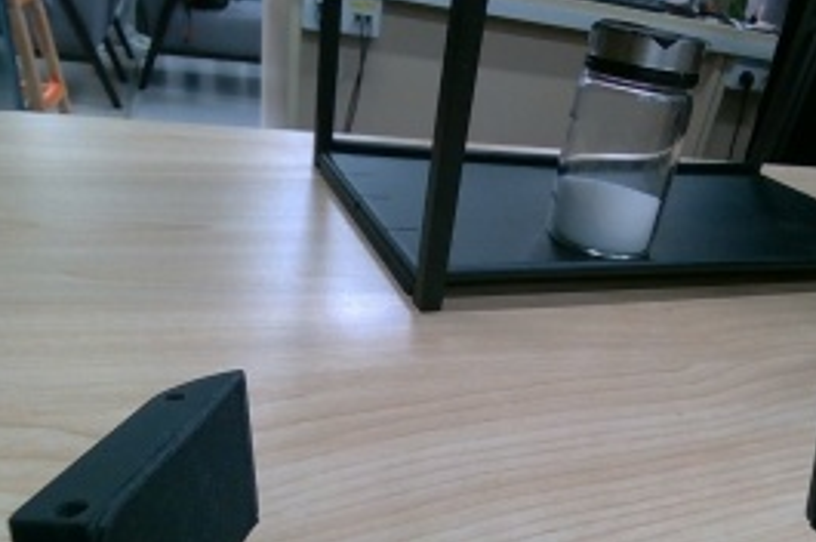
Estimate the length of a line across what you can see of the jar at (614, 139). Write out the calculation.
Actual size ≈ 5.4 cm
Edge pixels: (570, 128), (677, 155)
Size in the image = √((677 - 570)² + (155 - 128)²) = 110 px
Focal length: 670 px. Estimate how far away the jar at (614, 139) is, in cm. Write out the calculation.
Depth = focal length · actual size / size in the image = 670 · 5.4 / 110 = 32.9 cm
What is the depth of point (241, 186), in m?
0.378
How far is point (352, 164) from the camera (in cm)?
41.4
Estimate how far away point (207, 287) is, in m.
0.273
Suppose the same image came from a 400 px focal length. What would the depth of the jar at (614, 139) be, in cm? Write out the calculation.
Depth = focal length · actual size / size in the image = 400 · 5.4 / 110 = 19.6 cm
